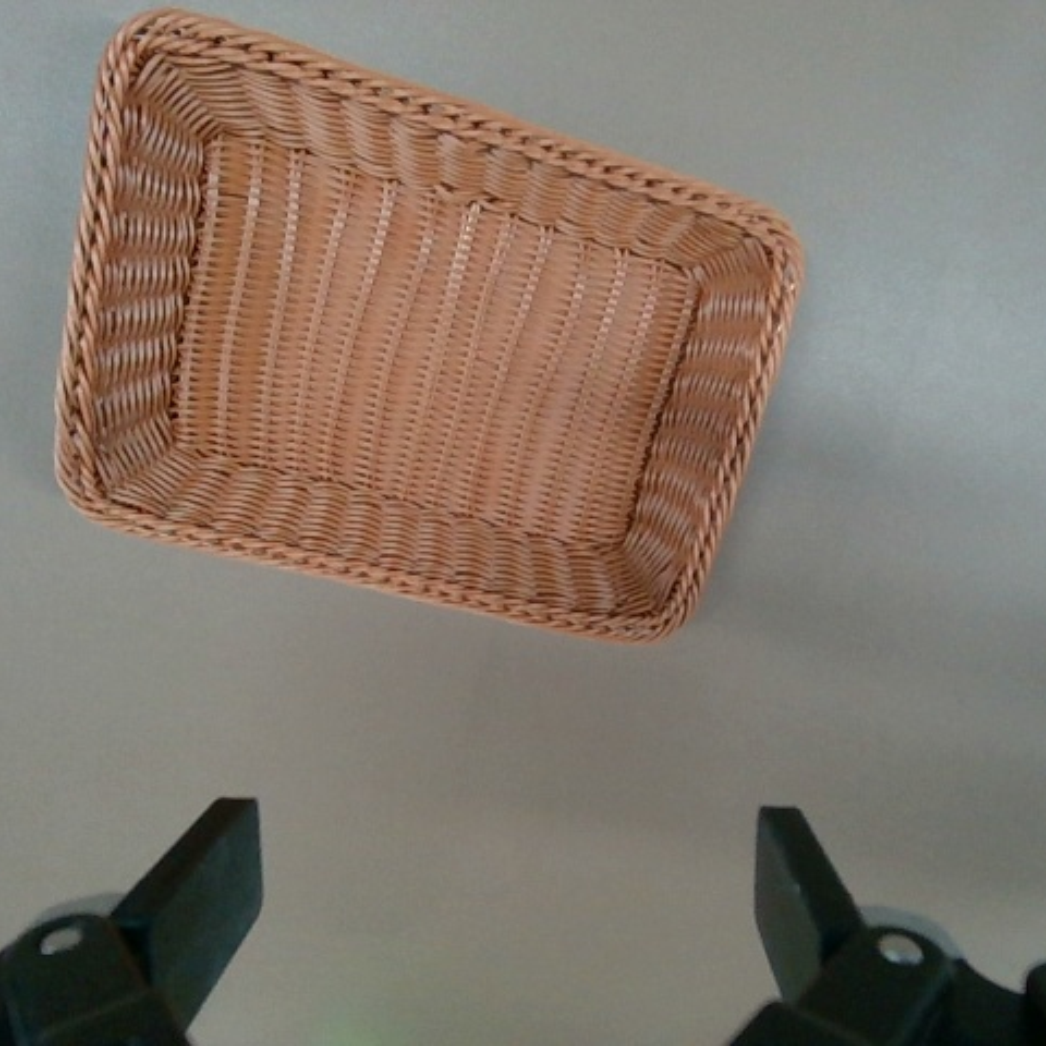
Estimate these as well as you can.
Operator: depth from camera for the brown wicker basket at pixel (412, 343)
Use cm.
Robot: 47.5
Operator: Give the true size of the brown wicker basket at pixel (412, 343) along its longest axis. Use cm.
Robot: 34.2
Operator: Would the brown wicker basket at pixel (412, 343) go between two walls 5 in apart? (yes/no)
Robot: no
